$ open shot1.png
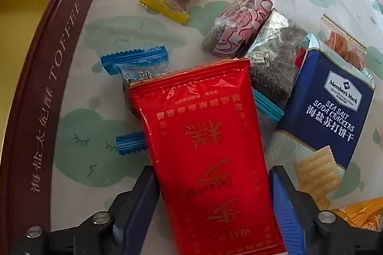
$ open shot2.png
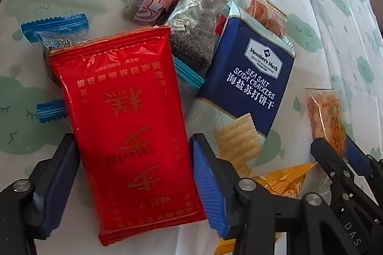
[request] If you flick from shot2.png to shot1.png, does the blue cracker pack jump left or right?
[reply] right
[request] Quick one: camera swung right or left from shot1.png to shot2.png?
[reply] right
